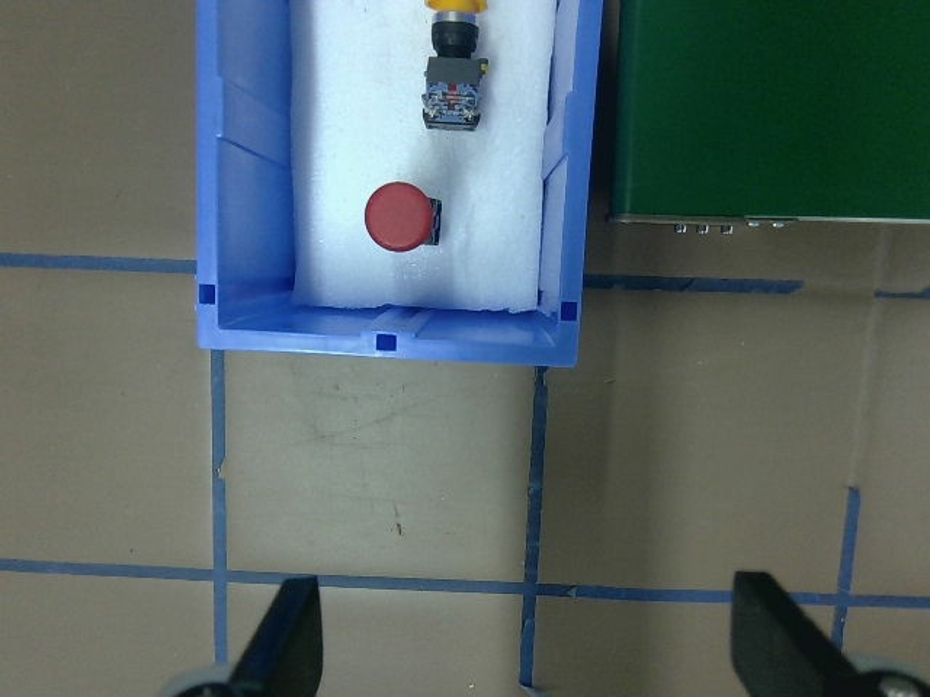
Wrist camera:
<question>Getting the blue bin near (239, 174) to the red button near (400, 217) means moving it which way on screen, right or left?</question>
<answer>right</answer>
<question>Do you think the red button near (400, 217) is too wide for the gripper fingers if they open to 8 cm? Write 1 for yes and 0 for no.</question>
<answer>0</answer>
